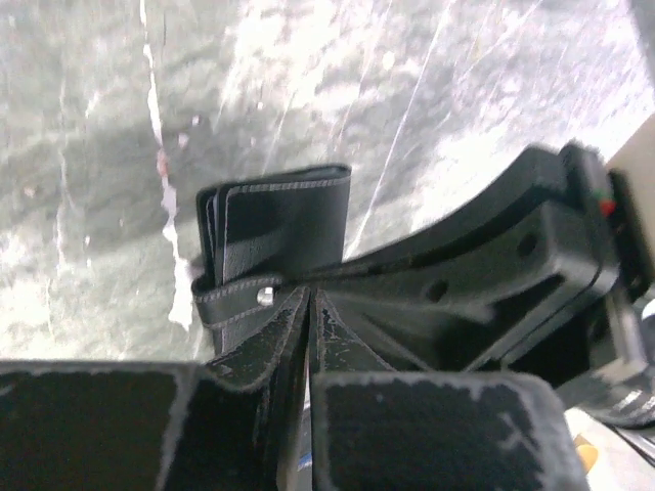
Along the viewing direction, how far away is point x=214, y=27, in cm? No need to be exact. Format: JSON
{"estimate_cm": 15}
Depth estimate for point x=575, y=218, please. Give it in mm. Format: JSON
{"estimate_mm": 106}
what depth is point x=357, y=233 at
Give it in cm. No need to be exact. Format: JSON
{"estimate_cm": 24}
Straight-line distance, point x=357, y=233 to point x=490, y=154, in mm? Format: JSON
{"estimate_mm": 132}
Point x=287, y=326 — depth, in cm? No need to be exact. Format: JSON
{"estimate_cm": 10}
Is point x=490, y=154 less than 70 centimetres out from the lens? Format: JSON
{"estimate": true}
